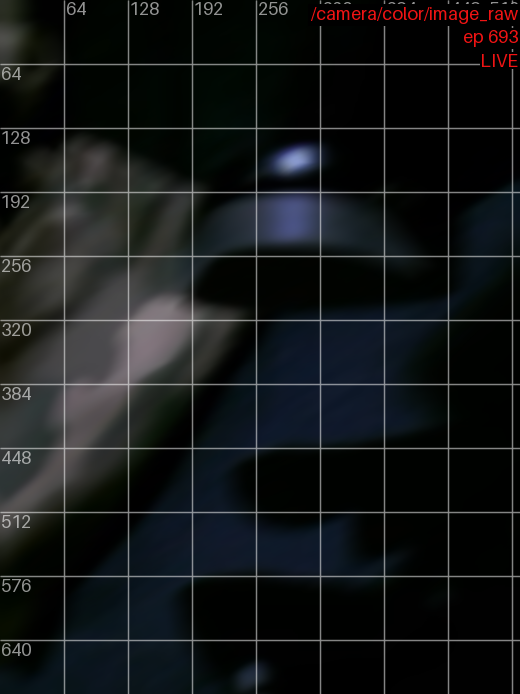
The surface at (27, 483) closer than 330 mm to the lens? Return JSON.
{"estimate": true}

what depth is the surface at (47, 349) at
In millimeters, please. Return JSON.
{"estimate_mm": 189}

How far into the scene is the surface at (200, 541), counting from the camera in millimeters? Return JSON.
{"estimate_mm": 195}

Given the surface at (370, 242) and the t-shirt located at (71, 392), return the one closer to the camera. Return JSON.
{"estimate": "surface at (370, 242)"}

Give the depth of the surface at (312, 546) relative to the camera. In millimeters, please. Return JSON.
{"estimate_mm": 189}

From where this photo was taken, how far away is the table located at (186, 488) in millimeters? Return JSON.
{"estimate_mm": 200}

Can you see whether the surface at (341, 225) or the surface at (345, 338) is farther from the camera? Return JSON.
{"estimate": "surface at (345, 338)"}

